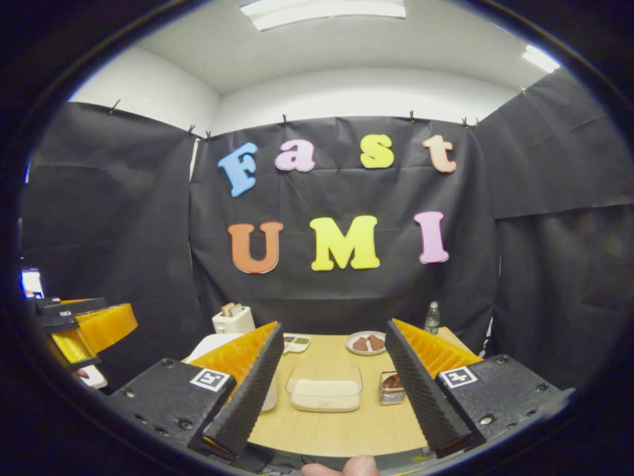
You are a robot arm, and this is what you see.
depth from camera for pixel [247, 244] Around 113.9 centimetres.
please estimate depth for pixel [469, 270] Around 95.7 centimetres.
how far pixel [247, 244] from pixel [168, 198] Around 61.1 centimetres.
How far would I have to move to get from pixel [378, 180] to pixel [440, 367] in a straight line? Around 115.5 centimetres.
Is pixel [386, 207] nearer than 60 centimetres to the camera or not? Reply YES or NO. NO.
